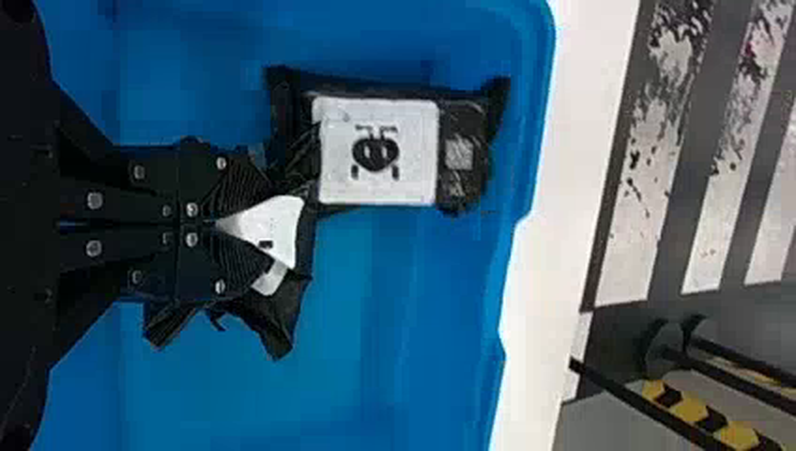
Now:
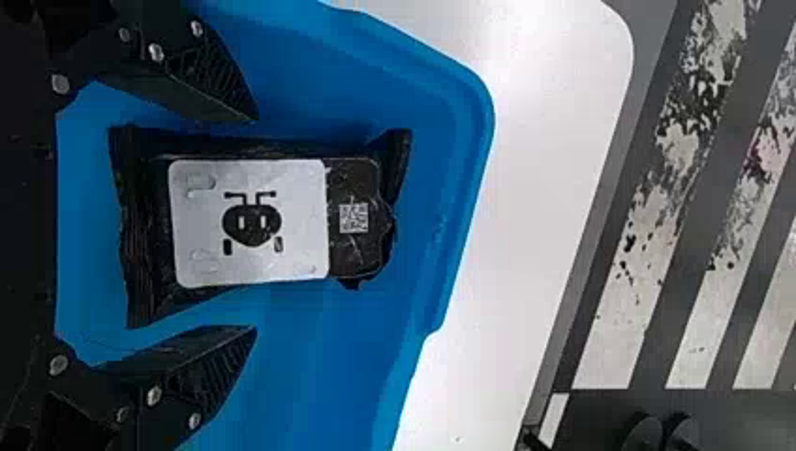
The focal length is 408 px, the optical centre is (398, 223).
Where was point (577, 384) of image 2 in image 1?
[599, 301]
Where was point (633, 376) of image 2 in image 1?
[651, 287]
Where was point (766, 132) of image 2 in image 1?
[759, 26]
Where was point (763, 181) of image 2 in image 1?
[759, 77]
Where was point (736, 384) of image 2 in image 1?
[748, 280]
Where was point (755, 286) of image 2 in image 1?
[759, 183]
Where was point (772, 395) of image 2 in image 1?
[781, 286]
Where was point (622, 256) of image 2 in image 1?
[628, 174]
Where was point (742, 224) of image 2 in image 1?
[741, 124]
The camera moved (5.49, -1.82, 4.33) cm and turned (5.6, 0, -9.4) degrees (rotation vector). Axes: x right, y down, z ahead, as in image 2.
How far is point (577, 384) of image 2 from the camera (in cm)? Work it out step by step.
Match in image 1: (599, 301)
Lens distortion: small
Corrected for the turn = (599, 301) rotated by (-5.6, 0, 9.4) degrees = (585, 376)
Disparity in x = 585 − 577 = 8 px, too small to triangulate
Depth by eye ≈ 165.1 cm
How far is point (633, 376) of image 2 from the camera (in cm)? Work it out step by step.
Match in image 1: (651, 287)
Lens distortion: small
Corrected for the turn = (651, 287) rotated by (-5.6, 0, 9.4) degrees = (640, 370)
Disparity in x = 640 − 633 = 7 px, too small to triangulate
Depth by eye ≈ 184.0 cm
